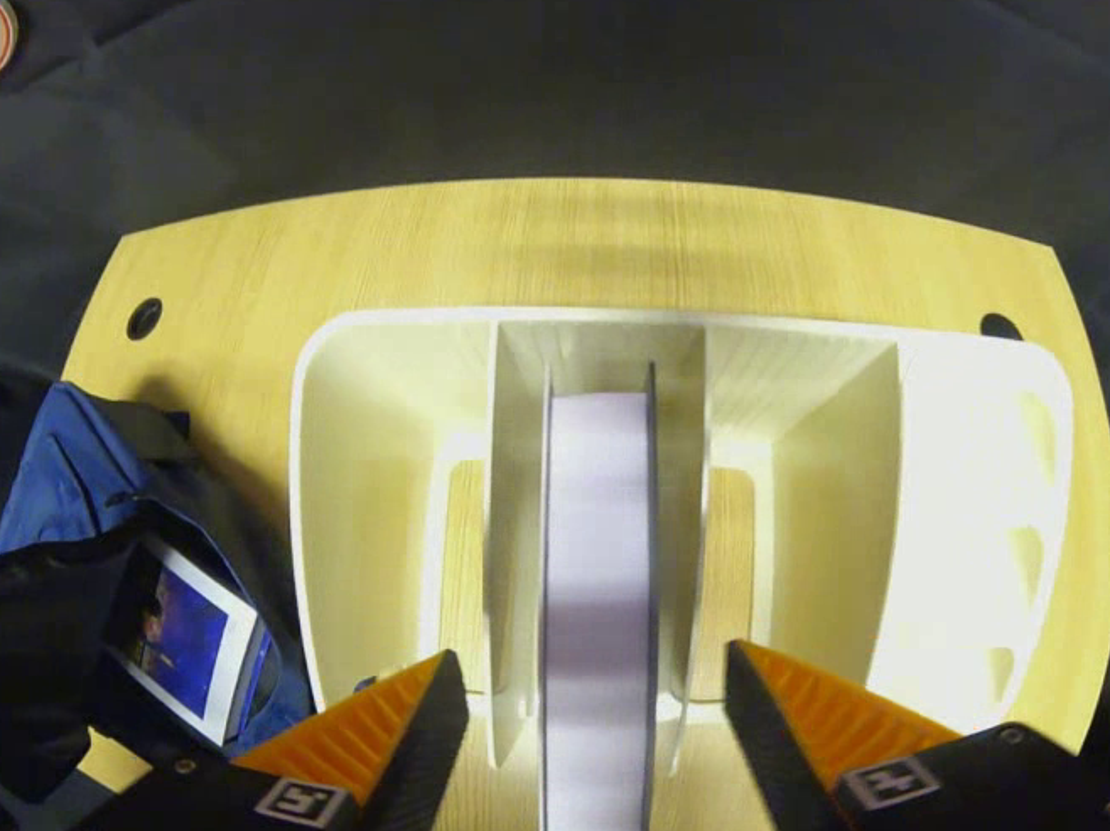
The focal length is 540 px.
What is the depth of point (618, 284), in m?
0.406
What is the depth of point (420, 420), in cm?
32.4
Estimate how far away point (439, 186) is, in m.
0.439
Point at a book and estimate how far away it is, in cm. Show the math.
Pixel: (596, 607)
Edge pixels: (542, 610), (657, 612)
Size in pixels = √((657 − 542)² + (612 − 610)²) = 115 px
Actual size ≈ 2.9 cm
Distance from the camera = focal length × actual size / size in pixels = 540 × 2.9 / 115 = 13.6 cm
